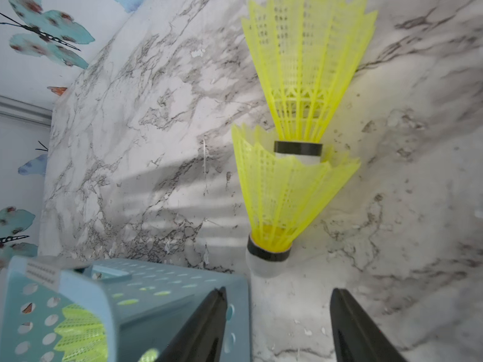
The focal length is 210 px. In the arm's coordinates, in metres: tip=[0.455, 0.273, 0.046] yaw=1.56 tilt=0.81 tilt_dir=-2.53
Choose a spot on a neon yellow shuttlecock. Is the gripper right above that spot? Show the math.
Neon yellow shuttlecock: pixel (300, 93)
Spot straight below the gripper: (304, 285)
Gap right in the image ≈ 0.016 m
Gap up in the image ≈ 0.090 m
Image right, in the arm's axes = (cos(yaw), sin(yaw)) = (cos(1.56), sin(1.56)) = (0.011, 1.000)
Image up, in the arm's axes = (-sin(yaw), cos(yaw)) = (-1.000, 0.011)
Move = gap right * image right + gap up * image up = 0.016 * (0.011, 1.000) + 0.090 * (-1.000, 0.011) = (-0.090, 0.017) m
Target = tip + move = (0.455, 0.273) + (-0.090, 0.017) = (0.365, 0.290) m
Distance to move = sqrt((-0.090)^2 + 0.017^2) = 0.092 m
Lined up (within 0.02 m)? 0.092 >= 0.02, so no
